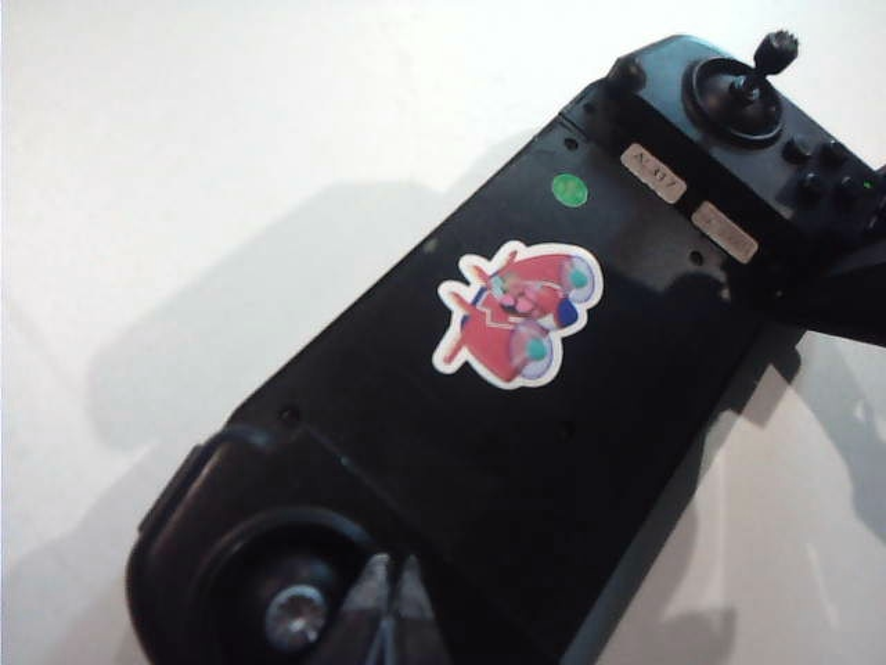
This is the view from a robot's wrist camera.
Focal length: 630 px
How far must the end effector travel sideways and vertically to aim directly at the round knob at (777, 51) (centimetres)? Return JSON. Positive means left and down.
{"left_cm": -9.3, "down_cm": -6.4}
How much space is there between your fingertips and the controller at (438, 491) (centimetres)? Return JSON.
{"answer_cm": 3.1}
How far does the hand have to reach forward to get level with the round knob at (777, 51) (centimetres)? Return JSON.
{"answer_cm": 11.8}
